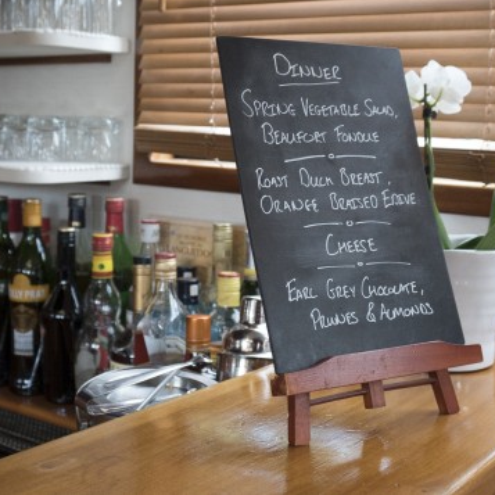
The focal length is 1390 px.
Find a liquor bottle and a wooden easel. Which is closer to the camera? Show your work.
Liquor bottle: pixel (28, 302), depth ~ 199.2 cm
Wooden easel: pixel (373, 380), depth ~ 139.9 cm
Compare the depths: 139.9 < 199.2
Answer: wooden easel
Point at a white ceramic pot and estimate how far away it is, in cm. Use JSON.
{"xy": [480, 294], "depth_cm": 162.3}
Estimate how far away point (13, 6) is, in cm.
217.0
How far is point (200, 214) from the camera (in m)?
2.145
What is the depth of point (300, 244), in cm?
138.6
